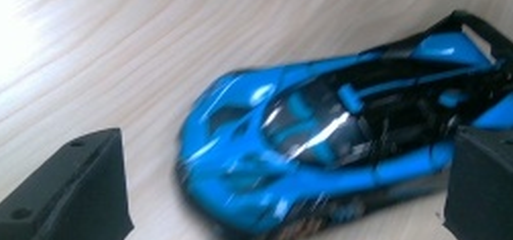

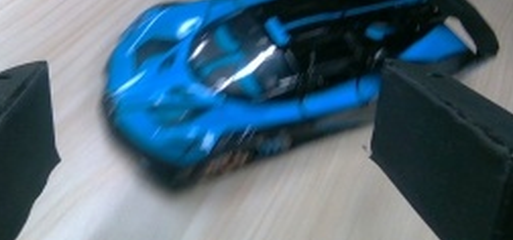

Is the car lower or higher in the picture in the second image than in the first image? Higher.
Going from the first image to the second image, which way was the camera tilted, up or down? Down.
